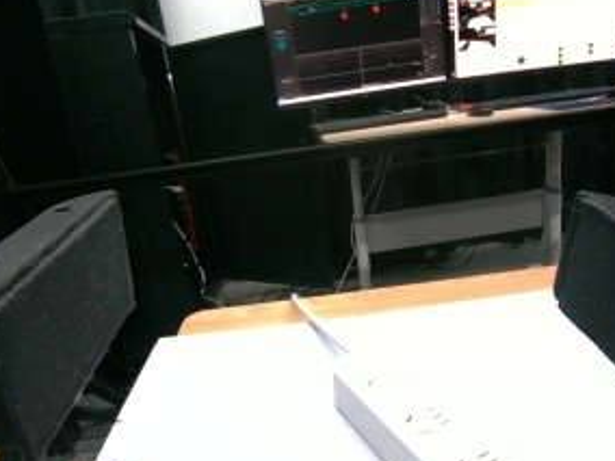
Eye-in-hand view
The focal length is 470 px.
straight-line distance the spot at pixel (351, 310) to the strip seen at (423, 431):
24 centimeters.
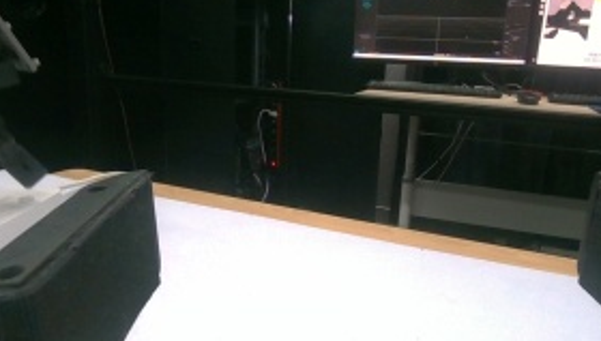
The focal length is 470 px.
straight-line distance the spot at pixel (344, 121) to the spot at pixel (213, 58):
71 centimeters.
